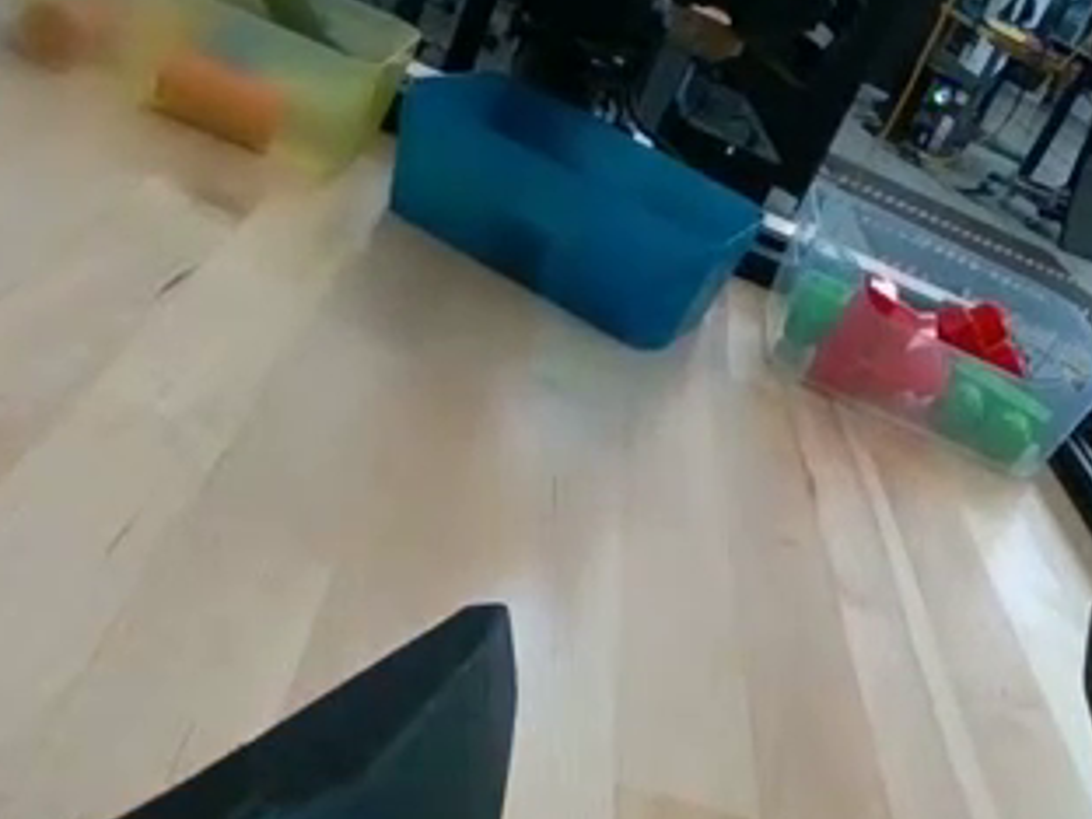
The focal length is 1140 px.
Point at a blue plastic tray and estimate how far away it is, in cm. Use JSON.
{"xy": [582, 215], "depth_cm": 56.8}
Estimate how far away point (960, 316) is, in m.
0.705
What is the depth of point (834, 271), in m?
0.657
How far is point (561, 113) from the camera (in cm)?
67.9
